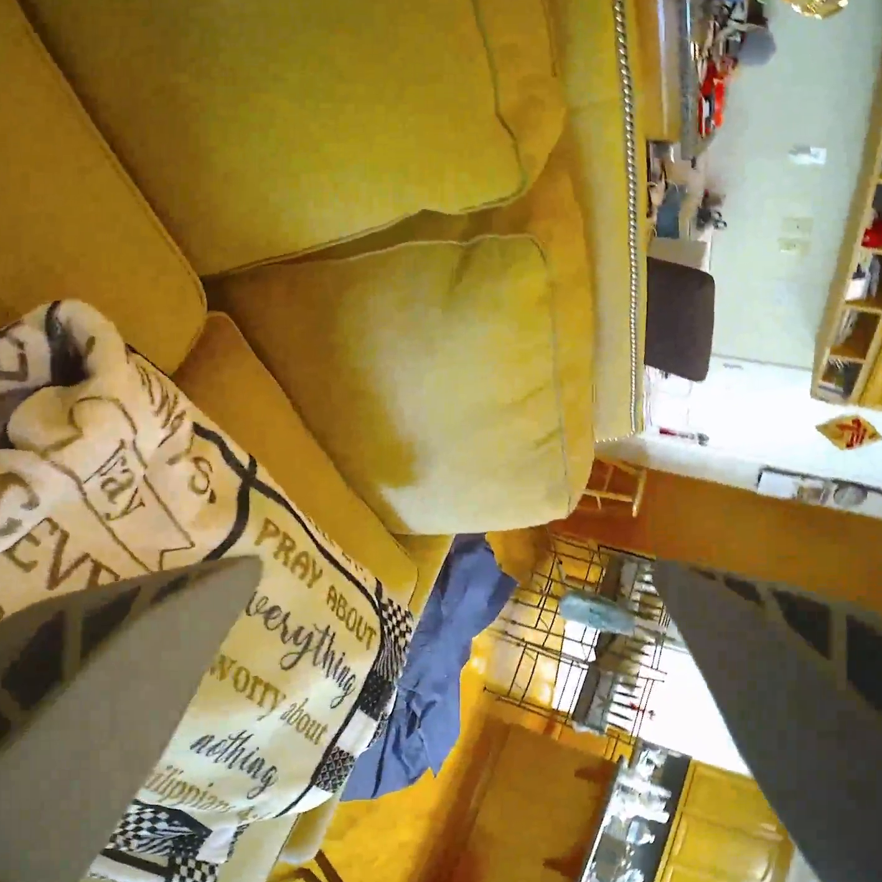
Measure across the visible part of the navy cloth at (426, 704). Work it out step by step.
Physical size ~ 121.7 cm
Opposite edges: (387, 794), (493, 554)
Apparent size = sqrt((493 - 387)**2 + (794 - 554)**2) = 262 px
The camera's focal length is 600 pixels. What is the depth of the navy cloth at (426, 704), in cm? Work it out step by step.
Depth = focal length * physical size / apparent size = 600 * 121.7 / 262 = 278.7 cm
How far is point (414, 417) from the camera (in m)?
0.734
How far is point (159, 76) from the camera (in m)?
0.390
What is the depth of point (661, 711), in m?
4.876
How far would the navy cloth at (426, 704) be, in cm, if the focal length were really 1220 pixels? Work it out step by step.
Depth = focal length * physical size / apparent size = 1220 * 121.7 / 262 = 566.7 cm
